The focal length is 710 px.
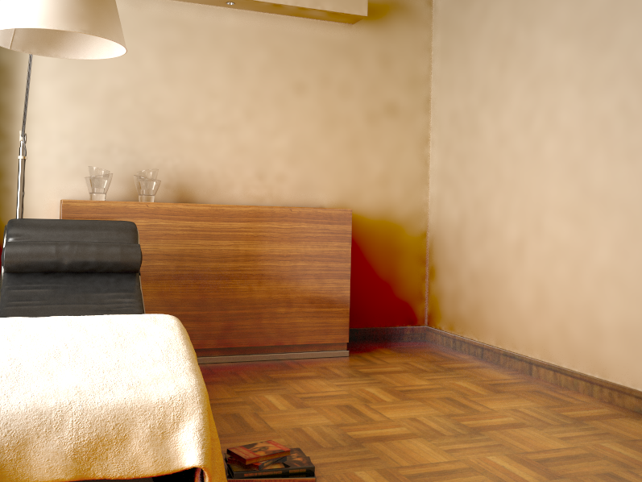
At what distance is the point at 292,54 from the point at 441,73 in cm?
107

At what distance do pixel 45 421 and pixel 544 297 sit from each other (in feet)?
9.31

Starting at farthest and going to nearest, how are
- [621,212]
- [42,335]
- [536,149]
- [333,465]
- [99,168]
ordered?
[99,168] → [536,149] → [621,212] → [333,465] → [42,335]

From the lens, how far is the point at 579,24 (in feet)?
11.9

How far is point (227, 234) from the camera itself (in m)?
4.08

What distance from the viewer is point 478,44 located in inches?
176

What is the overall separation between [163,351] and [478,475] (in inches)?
44.8

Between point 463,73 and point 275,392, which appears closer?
point 275,392

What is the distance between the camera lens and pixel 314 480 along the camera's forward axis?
2320 mm

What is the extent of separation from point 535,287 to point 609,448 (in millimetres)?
1318

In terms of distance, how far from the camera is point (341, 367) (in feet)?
13.4

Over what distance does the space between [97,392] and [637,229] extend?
8.26 feet

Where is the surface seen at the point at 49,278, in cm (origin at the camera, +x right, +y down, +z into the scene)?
(-117, 16, 308)

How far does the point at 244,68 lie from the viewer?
4.52m

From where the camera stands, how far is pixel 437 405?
3.32m

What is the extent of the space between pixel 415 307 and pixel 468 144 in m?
1.22

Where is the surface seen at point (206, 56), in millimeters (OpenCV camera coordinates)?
(-725, -1170, 4428)

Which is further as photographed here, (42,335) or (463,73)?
(463,73)

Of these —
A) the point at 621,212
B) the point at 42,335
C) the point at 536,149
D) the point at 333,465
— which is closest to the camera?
the point at 42,335

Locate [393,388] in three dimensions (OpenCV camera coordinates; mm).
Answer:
(362, 731, 3631)

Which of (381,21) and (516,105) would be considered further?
(381,21)

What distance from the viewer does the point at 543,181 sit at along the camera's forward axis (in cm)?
390

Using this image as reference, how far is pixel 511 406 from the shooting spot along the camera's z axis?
3340 millimetres
